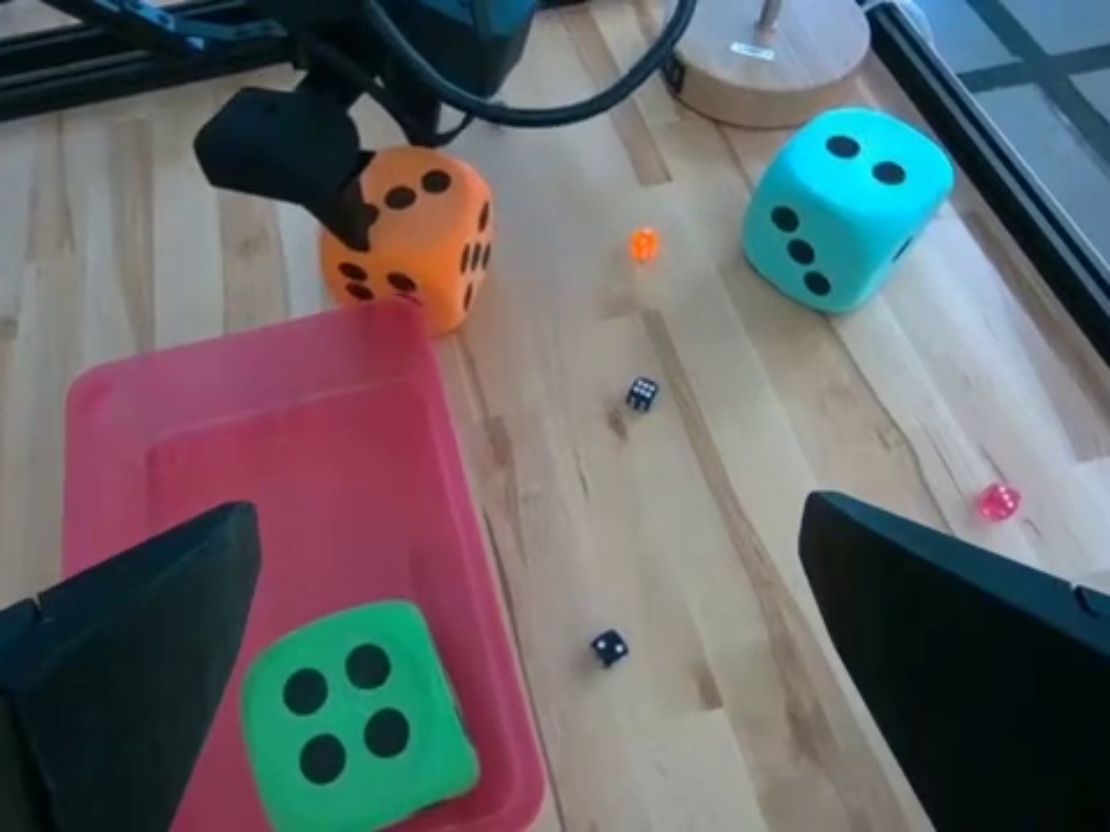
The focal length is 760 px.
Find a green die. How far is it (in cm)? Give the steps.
Pixel: (359, 749)
Edges: (251, 759), (448, 687)
Apparent size = sqrt((448 - 251)^2 + (759 - 687)^2) = 210 px
Actual size: about 7.8 cm
Distance from the camera = focal length * actual size / apparent size = 760 * 7.8 / 210 = 28.2 cm
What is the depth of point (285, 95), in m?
0.32
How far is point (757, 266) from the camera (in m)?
0.46
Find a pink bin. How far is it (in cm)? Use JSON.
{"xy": [283, 417], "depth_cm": 43.9}
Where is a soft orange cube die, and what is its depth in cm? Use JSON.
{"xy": [422, 264], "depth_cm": 39.0}
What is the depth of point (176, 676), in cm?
8.3
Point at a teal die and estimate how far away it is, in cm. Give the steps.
Pixel: (859, 176)
Edges: (777, 155), (904, 251)
Apparent size = sqrt((904 - 777)^2 + (251 - 155)^2) = 159 px
Actual size: about 8.3 cm
Distance from the camera = focal length * actual size / apparent size = 760 * 8.3 / 159 = 39.7 cm
